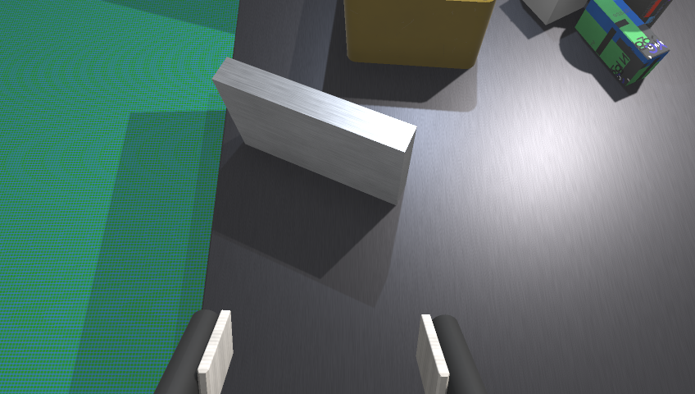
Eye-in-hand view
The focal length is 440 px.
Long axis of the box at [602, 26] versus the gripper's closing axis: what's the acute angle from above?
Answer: 65 deg.
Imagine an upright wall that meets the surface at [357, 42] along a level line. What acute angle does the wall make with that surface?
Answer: 0 deg.
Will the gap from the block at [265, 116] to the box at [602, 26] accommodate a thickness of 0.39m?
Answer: No.
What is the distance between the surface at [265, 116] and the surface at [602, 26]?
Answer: 0.36m.
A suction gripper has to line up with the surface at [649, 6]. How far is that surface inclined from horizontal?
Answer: 90 deg.
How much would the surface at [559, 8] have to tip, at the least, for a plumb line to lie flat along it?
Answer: 0 deg.
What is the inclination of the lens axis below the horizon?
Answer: 67 deg.
